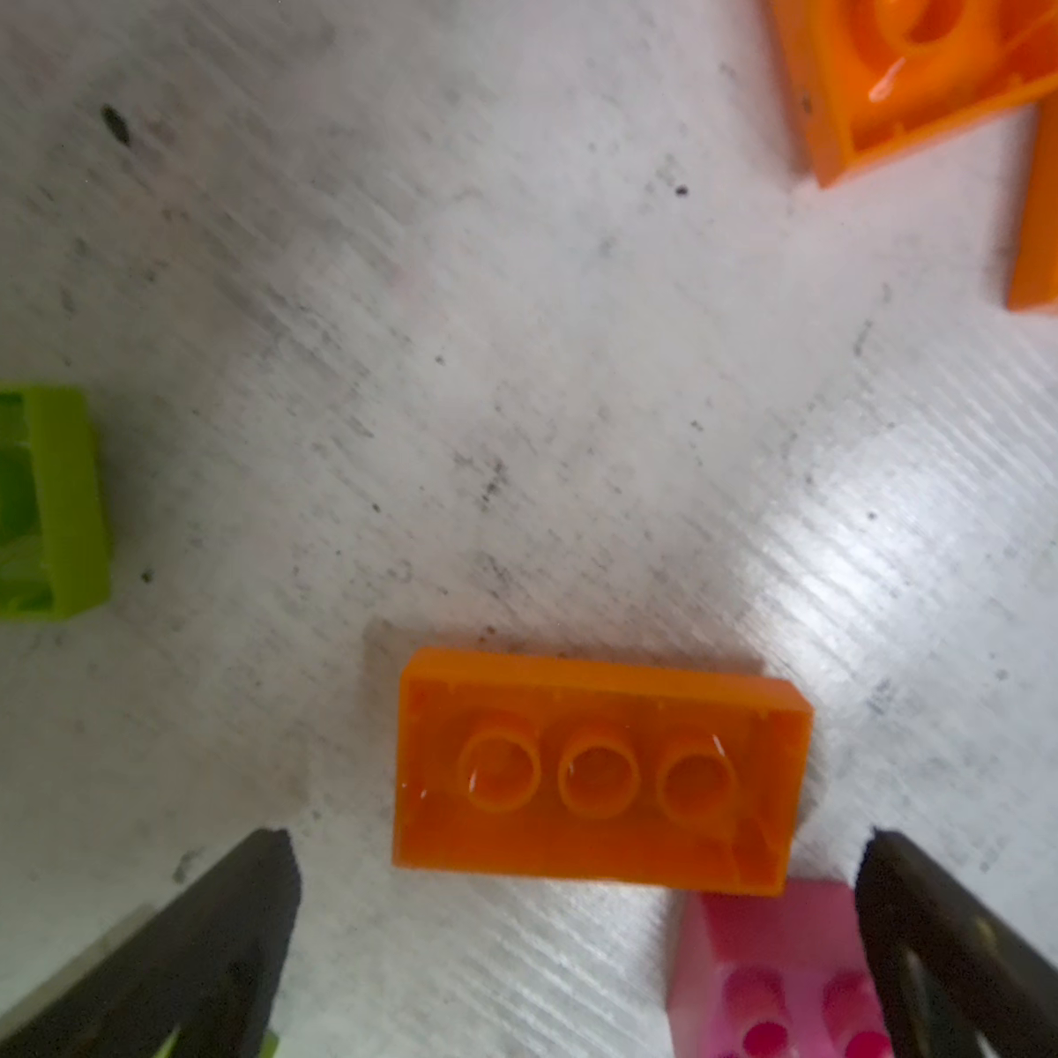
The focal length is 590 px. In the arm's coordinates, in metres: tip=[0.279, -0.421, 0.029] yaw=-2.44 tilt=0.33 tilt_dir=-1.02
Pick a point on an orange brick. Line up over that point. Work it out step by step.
Orange brick: at (599, 773)
Where the gripper would land: (576, 860)
Error right in the image ≈ 0.003 m
Error up in the image ≈ 0.013 m
Image right, in the arm's axes = (cos(yaw), sin(yaw)) = (cos(-2.44), sin(-2.44)) = (-0.764, -0.645)
Image up, in the arm's axes = (-sin(yaw), cos(yaw)) = (0.645, -0.764)
Move = error right × image right + error up × image up = 0.003 × (-0.764, -0.645) + 0.013 × (0.645, -0.764) = (0.006, -0.012) m
New position = tip + move = (0.279, -0.421) + (0.006, -0.012) = (0.285, -0.433) m
Length of the move = √(0.006² + (-0.012)²) = 0.013 m
Lined up already (within 0.02 m)? 0.013 < 0.02, so yes
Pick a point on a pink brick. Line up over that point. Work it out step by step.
Pink brick: at (767, 972)
Where the gripper would land: (576, 860)
Error right in the image ≈ 0.030 m
Error up in the image ≈ -0.017 m
Image right, in the arm's axes = (cos(yaw), sin(yaw)) = (cos(-2.44), sin(-2.44)) = (-0.764, -0.645)
Image up, in the arm's axes = (-sin(yaw), cos(yaw)) = (0.645, -0.764)
Move = error right × image right + error up × image up = 0.030 × (-0.764, -0.645) + (-0.017) × (0.645, -0.764) = (-0.034, -0.006) m
New position = tip + move = (0.279, -0.421) + (-0.034, -0.006) = (0.245, -0.427) m
Length of the move = √((-0.034)² + (-0.006)²) = 0.035 m
Lined up already (within 0.02 m)? 0.035 ≥ 0.02, so no
